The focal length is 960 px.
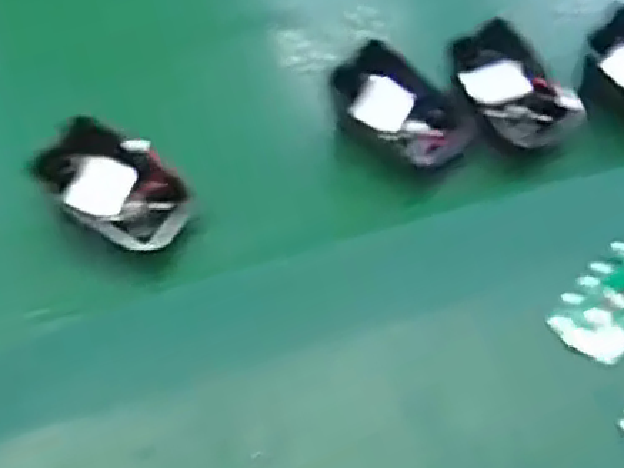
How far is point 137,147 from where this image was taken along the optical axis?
0.421 meters

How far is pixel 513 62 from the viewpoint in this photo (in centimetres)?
48.9

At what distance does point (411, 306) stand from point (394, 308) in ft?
0.059

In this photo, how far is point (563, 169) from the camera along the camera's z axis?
1.635 feet

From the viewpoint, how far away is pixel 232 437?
611mm

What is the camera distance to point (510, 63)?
488 millimetres

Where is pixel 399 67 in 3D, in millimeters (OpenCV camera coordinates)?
(44, -85, 485)

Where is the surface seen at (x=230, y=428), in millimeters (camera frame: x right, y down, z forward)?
(-50, 120, 613)

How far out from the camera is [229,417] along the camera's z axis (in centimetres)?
61.4

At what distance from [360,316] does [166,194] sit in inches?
7.28

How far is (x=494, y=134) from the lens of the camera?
1.578 feet

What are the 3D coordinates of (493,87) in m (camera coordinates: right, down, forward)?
(0.091, -0.074, 0.476)

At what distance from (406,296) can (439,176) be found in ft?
0.427

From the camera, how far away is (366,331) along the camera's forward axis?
23.68 inches

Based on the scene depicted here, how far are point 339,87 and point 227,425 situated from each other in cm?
24.7

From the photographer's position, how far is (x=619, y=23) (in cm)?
49.8

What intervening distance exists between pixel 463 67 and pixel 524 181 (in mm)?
70
